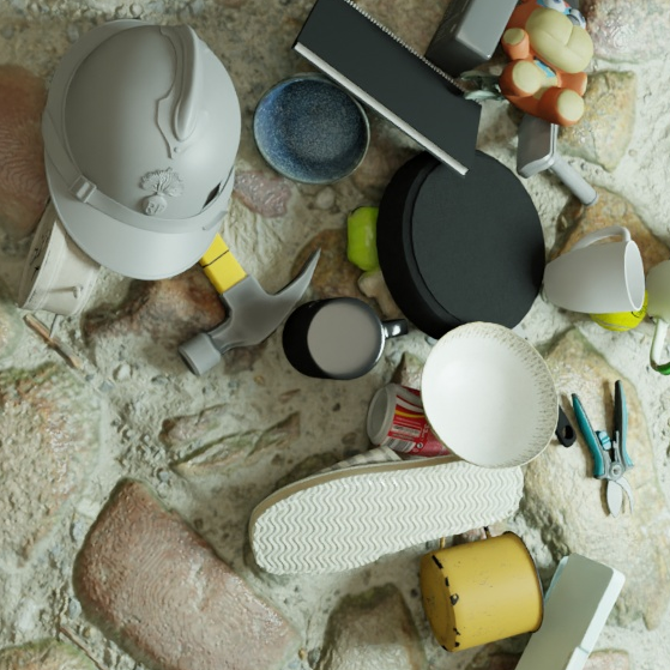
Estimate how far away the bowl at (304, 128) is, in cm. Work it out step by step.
Edges: (253, 128), (369, 128)
Actual span ~ 11.5 cm
Span in pixels = 369 - 253 = 116 px
Focal length ~ 1100 px
Distance = focal length * actual span / span in pixels = 1100 * 11.5 / 116 = 109.1 cm
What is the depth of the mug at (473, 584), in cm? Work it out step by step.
Edges: (423, 607), (539, 577)
Actual span ~ 11.9 cm
Span in pixels = sqrt((539 - 423)**2 + (607 - 577)**2) = 120 px
Distance = focal length * actual span / span in pixels = 1100 * 11.9 / 120 = 109.1 cm
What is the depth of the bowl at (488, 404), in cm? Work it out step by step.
Edges: (488, 322), (488, 468)
Actual span ~ 14.0 cm
Span in pixels = 468 - 322 = 146 px
Distance = focal length * actual span / span in pixels = 1100 * 14.0 / 146 = 105.5 cm
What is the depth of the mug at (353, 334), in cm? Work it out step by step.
Edges: (282, 329), (409, 329)
Actual span ~ 12.4 cm
Span in pixels = 409 - 282 = 127 px
Distance = focal length * actual span / span in pixels = 1100 * 12.4 / 127 = 107.4 cm
